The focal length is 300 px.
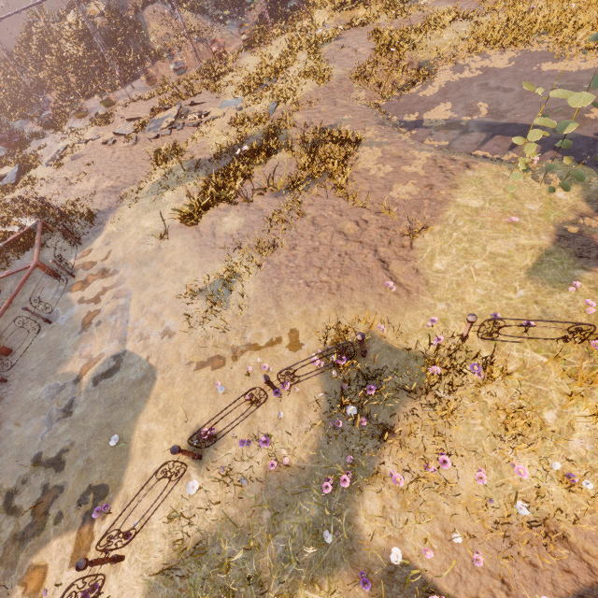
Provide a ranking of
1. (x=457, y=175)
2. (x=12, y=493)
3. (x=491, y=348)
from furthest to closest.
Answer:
(x=457, y=175) → (x=12, y=493) → (x=491, y=348)

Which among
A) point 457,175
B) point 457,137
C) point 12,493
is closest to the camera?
point 12,493

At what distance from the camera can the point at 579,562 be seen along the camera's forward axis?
3.92 meters

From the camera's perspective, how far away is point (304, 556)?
4941mm

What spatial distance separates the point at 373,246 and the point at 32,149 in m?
29.2

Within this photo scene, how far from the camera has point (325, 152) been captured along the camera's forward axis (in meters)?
11.4

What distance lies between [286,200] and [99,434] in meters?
8.35

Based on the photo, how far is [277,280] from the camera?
27.5ft

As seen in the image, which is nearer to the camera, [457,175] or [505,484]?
[505,484]

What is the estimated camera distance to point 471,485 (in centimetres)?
479

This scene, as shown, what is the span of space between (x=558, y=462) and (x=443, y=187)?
7199 mm

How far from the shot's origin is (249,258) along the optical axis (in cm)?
908

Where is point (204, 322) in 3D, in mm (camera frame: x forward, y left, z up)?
(7949, 2521, -633)

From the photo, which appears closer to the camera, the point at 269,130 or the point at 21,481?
the point at 21,481

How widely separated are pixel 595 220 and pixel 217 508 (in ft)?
34.9

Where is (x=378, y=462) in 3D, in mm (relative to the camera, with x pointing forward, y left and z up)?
(5281, -1411, -2896)

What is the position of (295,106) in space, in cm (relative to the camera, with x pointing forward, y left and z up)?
(1426, 16, 916)

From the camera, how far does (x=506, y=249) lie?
7004mm

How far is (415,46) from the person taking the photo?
1434cm

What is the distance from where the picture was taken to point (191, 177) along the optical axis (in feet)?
42.4

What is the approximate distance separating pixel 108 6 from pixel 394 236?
3565cm

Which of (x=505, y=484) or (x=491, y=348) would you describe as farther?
(x=491, y=348)

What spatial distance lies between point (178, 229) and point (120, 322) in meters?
3.89
